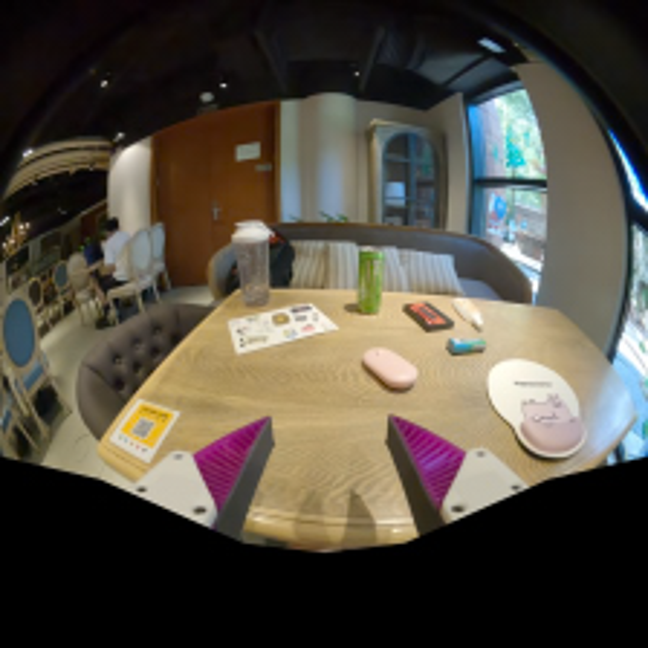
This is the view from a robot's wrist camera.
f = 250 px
Where in the image can you see the pink mouse? Not visible? Then just say "skip". 389,365
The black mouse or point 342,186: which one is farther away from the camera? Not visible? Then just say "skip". skip
does the dark box exceed 1400mm in distance from the camera
Yes or no? Not visible? Then just say "skip". no
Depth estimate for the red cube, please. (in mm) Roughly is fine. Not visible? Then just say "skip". skip
Point to the wooden table, then give the depth in mm. Not visible? Then just say "skip". 319,406, 335mm
